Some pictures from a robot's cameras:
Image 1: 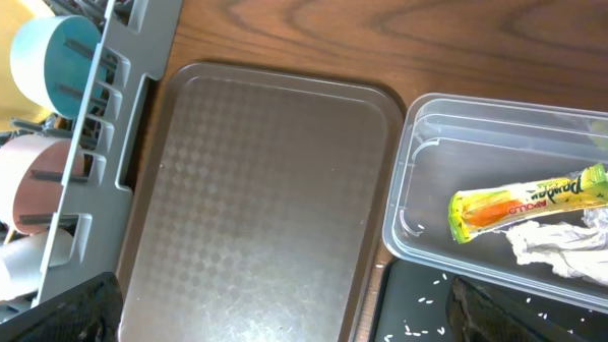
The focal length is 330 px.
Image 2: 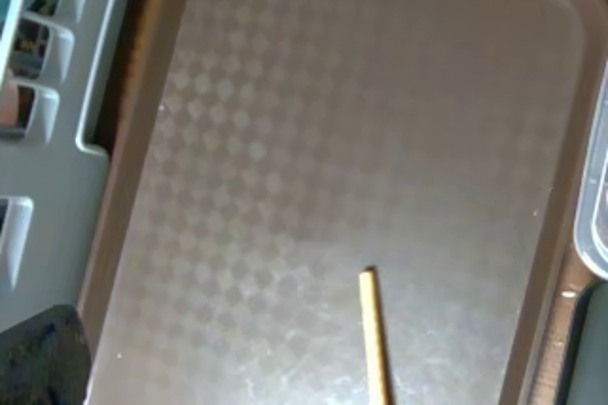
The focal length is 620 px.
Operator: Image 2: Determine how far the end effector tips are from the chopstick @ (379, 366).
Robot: around 30.1 centimetres
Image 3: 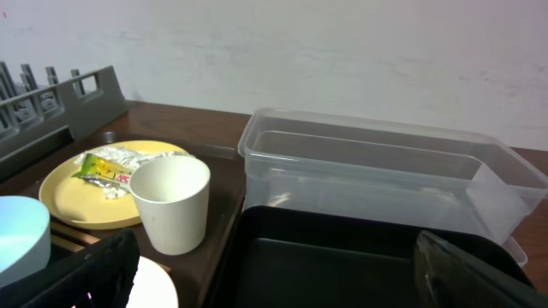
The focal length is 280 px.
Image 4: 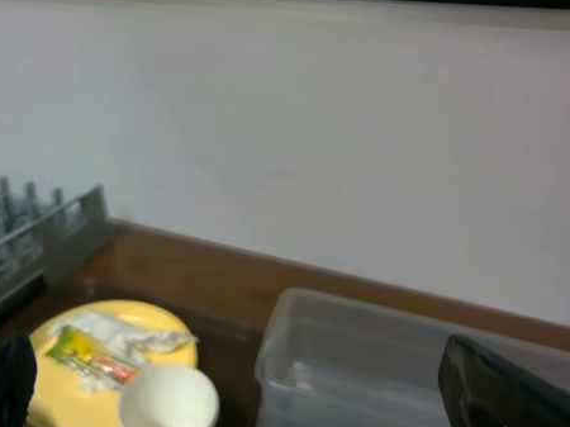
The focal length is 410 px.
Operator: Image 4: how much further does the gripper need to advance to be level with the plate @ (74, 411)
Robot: around 20.3 centimetres
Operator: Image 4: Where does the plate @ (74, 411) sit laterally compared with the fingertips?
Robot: left by 15.1 centimetres
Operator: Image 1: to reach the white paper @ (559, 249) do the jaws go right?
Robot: yes
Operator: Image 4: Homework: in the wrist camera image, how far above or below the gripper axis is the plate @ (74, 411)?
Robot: down by 25.5 centimetres
